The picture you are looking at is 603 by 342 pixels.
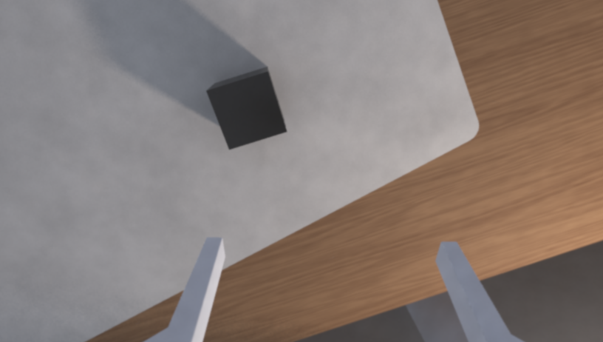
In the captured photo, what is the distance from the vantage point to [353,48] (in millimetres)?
265

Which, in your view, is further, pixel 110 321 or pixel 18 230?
pixel 110 321

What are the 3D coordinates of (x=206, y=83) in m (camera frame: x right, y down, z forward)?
(-0.071, -0.065, 0.263)

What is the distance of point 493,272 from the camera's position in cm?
35.5

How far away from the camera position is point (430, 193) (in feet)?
1.039

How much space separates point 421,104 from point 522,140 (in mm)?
102

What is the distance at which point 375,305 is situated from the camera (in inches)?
14.01

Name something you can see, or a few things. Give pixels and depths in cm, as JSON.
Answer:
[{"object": "block", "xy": [247, 108], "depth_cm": 23.1}]

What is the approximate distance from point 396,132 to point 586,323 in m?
0.528

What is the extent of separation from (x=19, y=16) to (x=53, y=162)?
4.06 inches

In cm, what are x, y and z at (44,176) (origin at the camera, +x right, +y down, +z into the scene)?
(-20.1, 0.4, 27.6)

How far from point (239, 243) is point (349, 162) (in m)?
0.121

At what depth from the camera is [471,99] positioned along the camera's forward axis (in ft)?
0.950

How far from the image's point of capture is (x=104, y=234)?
298mm

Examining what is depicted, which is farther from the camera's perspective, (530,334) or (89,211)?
(530,334)

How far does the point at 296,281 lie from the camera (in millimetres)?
336

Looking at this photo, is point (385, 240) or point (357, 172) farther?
point (385, 240)

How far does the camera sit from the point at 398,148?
0.972 feet
